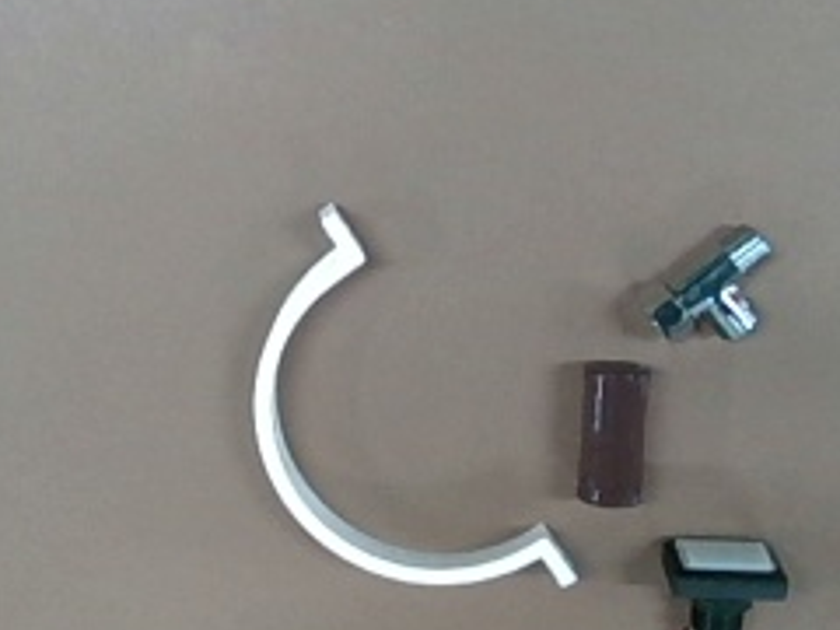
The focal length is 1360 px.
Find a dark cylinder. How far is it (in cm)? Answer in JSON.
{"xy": [610, 467], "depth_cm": 59.4}
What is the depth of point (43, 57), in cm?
59.5
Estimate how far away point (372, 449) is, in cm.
62.3
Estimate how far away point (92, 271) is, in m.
0.612
